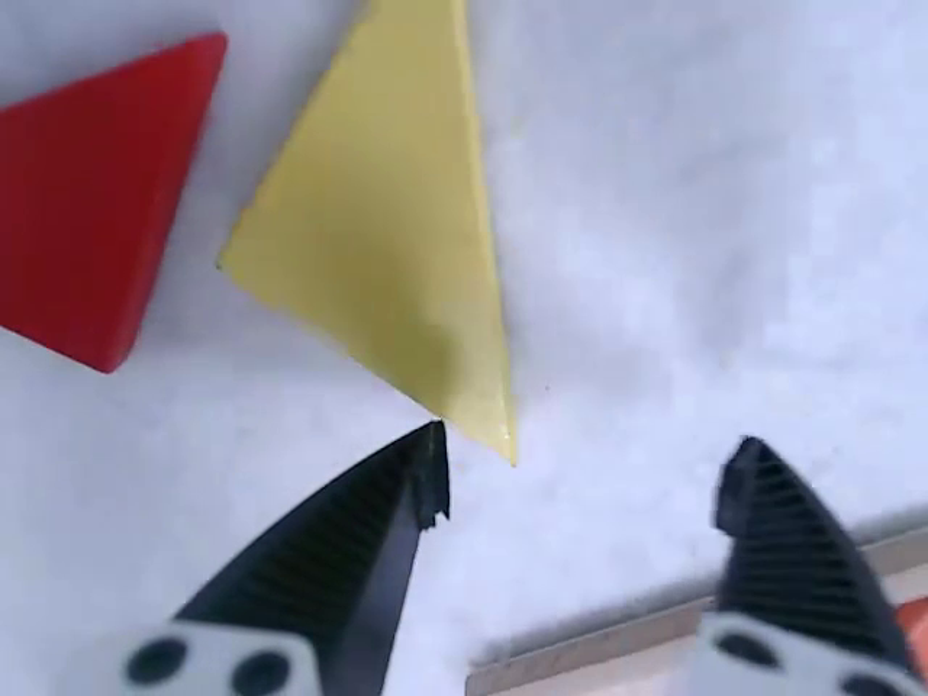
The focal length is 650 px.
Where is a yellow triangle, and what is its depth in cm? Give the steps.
Location: (363, 238)
Edges: (221, 256), (489, 225)
Size in pixels = √((489 - 221)² + (256 - 225)²) = 270 px
True size ≈ 5.0 cm
Depth = focal length × true size / size in pixels = 650 × 5.0 / 270 = 12.0 cm
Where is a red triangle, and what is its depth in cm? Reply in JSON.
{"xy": [94, 151], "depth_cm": 11.1}
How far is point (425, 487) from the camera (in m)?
0.116
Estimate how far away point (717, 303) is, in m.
0.129
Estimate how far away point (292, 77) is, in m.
0.111
